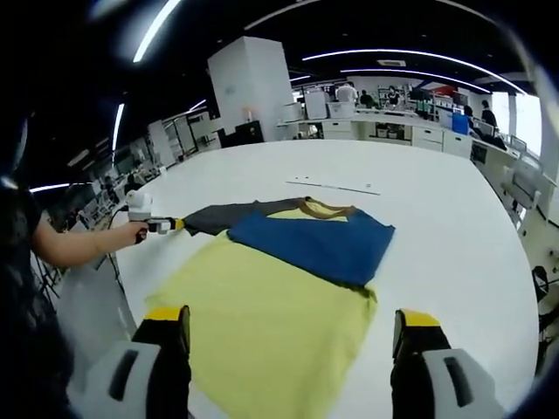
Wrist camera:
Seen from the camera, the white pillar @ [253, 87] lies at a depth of 213.2 cm.
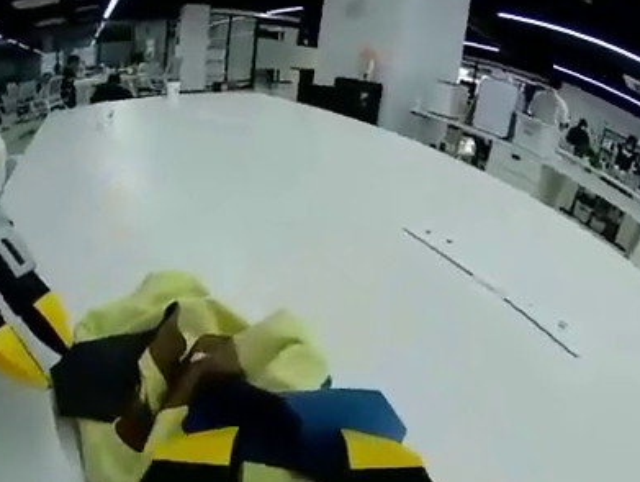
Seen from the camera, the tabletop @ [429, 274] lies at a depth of 38.6 cm.
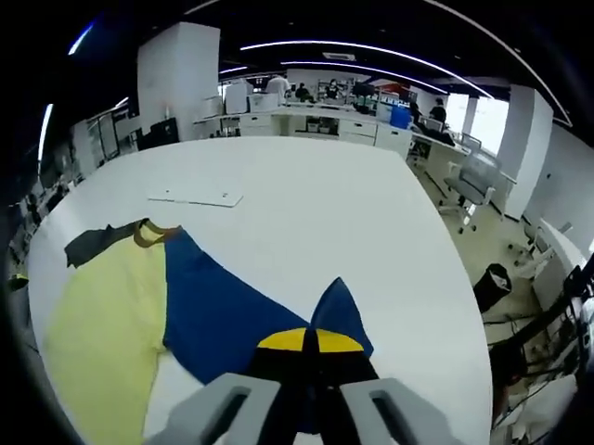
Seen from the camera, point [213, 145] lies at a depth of 74.4 cm.
